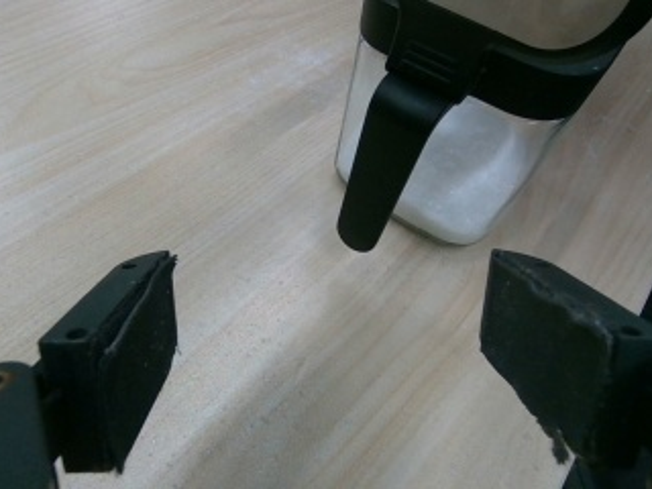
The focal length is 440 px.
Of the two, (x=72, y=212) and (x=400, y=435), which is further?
(x=72, y=212)

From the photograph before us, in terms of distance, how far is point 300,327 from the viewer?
0.154m

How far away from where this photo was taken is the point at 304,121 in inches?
8.62

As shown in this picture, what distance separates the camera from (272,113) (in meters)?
0.220

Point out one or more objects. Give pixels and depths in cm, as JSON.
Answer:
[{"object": "jar", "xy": [463, 168], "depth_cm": 15.4}]

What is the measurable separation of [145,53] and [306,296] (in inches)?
6.69

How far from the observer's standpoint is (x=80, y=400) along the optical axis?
0.205 feet

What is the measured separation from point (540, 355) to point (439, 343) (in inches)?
3.09

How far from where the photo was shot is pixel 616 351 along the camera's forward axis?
0.219ft

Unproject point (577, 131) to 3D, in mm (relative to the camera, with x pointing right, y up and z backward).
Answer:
(135, 61, -246)

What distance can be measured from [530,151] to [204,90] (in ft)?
0.515

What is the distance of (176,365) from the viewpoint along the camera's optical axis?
0.139m

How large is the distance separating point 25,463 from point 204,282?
113 mm

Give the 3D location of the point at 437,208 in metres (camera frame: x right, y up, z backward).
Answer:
(0.042, 0.014, -0.172)

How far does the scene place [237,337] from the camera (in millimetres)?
148

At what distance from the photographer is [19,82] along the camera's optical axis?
0.208 metres

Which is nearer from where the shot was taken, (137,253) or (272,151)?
(137,253)
